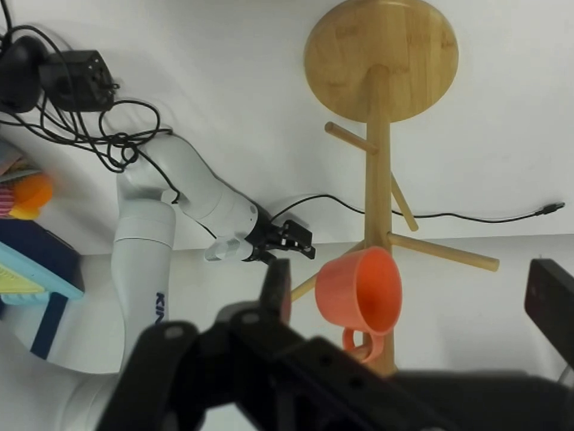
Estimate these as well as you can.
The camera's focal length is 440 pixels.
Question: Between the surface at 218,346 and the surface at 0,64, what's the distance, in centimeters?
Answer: It comes to 52.2 cm.

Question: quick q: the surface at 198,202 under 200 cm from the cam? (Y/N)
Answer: Y

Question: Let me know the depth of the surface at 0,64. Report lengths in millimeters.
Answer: It's 501 mm away.

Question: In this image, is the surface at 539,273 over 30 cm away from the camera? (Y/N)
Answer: N

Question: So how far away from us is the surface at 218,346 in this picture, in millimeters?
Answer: Its depth is about 114 mm.

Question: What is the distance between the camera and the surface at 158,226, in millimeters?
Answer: Estimated at 581 mm.

